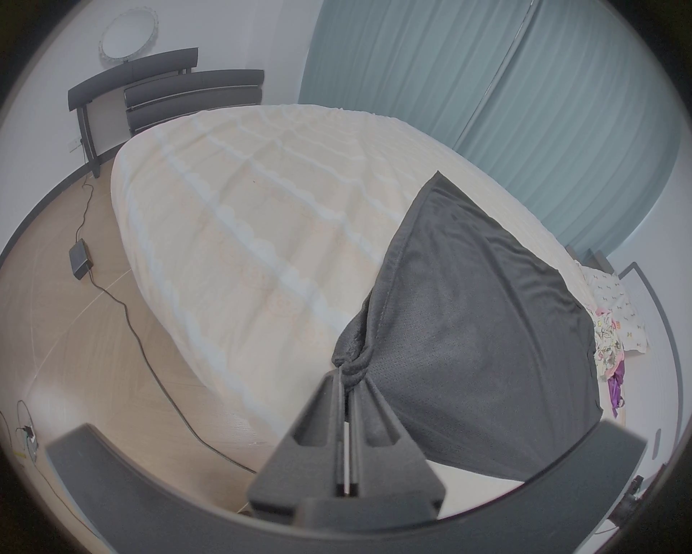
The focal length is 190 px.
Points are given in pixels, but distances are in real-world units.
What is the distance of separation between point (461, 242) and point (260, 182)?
0.25 m

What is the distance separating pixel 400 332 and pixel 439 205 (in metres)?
0.23

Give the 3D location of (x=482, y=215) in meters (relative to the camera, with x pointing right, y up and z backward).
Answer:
(0.256, 0.115, -0.291)

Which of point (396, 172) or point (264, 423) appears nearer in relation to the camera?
point (264, 423)

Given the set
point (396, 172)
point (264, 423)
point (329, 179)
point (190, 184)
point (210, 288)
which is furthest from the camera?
point (396, 172)

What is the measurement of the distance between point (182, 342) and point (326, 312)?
116mm

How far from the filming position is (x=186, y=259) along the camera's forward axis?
0.378ft

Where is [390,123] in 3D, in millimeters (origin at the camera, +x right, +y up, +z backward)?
(217, 740, -735)

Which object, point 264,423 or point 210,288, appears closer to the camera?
point 264,423

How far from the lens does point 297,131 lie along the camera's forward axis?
0.30 metres

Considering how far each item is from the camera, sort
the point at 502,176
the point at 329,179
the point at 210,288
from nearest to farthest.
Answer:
the point at 210,288 → the point at 329,179 → the point at 502,176

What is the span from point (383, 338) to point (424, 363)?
0.115 ft

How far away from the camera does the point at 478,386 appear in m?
0.12

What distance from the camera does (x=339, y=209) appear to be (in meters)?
0.19

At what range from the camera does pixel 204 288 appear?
110 millimetres

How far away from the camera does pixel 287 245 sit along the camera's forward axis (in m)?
0.14

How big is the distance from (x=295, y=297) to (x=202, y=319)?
0.213 ft

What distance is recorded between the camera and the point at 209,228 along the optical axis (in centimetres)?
13.2

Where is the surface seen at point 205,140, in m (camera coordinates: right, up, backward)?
(-0.221, 0.216, -0.210)

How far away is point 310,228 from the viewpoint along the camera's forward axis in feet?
0.53

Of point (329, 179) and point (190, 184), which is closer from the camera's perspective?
point (190, 184)

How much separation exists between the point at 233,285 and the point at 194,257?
0.04 meters

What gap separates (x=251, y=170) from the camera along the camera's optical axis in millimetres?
189
